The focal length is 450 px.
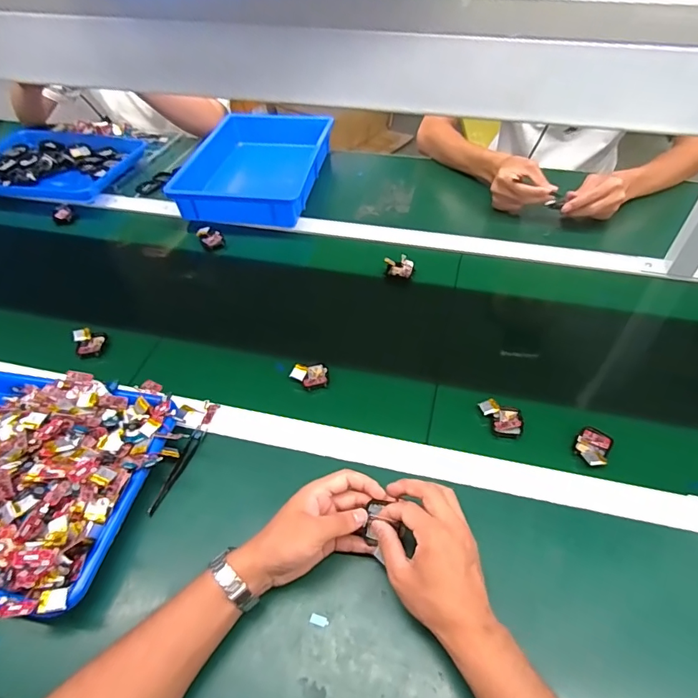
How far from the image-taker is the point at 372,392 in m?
0.590

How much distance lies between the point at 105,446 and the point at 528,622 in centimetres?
47.0

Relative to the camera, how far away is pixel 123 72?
0.323m

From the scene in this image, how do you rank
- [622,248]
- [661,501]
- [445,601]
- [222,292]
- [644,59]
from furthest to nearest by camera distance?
1. [222,292]
2. [622,248]
3. [661,501]
4. [445,601]
5. [644,59]

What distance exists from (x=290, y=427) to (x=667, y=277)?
0.632 m

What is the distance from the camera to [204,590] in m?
0.379

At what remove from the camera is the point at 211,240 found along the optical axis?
0.818 m

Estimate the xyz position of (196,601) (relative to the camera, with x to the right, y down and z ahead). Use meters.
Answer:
(-0.130, 0.217, 0.375)

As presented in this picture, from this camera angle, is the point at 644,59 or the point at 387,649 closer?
the point at 644,59

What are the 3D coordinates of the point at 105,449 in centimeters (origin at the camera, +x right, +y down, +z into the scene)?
(-26.4, 11.1, 49.5)

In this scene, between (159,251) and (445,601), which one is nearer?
(445,601)

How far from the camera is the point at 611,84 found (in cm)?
24.0

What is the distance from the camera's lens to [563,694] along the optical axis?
35.8 centimetres

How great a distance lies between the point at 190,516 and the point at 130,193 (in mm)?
750

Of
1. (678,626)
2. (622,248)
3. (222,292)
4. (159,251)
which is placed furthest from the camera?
(222,292)

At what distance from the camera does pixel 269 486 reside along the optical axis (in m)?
0.520

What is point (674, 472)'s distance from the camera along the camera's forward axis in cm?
47.5

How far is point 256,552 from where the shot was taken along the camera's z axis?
15.45 inches

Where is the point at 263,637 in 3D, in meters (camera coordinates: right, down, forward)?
(-0.079, 0.269, 0.401)

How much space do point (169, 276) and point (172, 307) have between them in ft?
0.358

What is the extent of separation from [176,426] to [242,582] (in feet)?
0.720

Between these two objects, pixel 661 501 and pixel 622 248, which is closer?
pixel 661 501

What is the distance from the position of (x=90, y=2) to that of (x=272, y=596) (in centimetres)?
47.2
